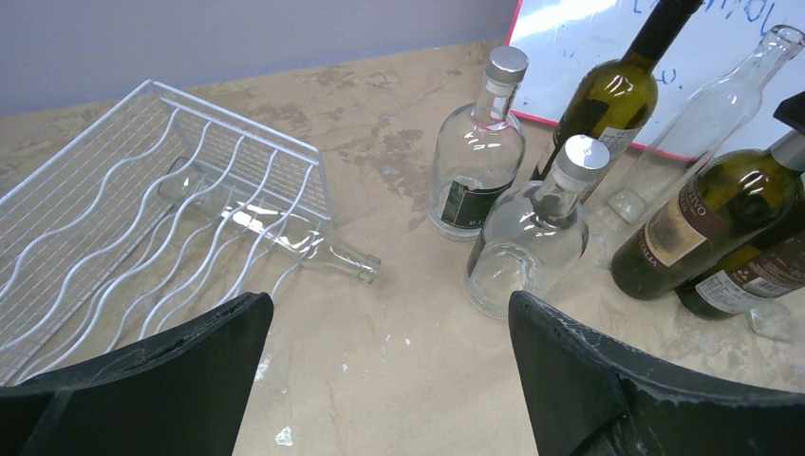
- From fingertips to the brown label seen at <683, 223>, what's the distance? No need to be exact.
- 357 mm
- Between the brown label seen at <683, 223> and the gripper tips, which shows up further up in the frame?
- The brown label seen at <683, 223>
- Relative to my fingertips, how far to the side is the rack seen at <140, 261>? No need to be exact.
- Left 300 mm
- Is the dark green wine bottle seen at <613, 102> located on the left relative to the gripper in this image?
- No
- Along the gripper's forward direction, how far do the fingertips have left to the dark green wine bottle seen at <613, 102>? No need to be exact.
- 259 mm
